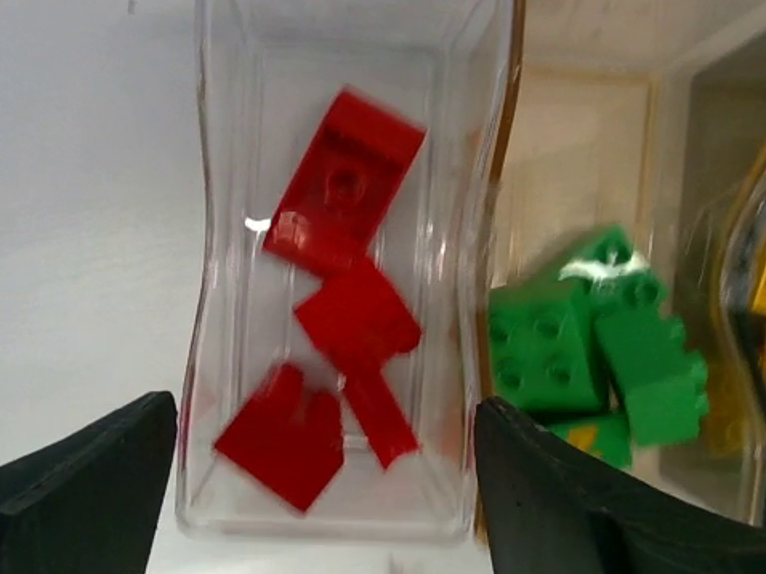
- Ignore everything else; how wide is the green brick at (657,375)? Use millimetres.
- I'd estimate 26 millimetres.
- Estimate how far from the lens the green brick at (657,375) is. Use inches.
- 7.2 inches, roughly.
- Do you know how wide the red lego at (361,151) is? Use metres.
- It measures about 0.031 metres.
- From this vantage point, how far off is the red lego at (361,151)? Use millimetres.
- Close to 200 millimetres.
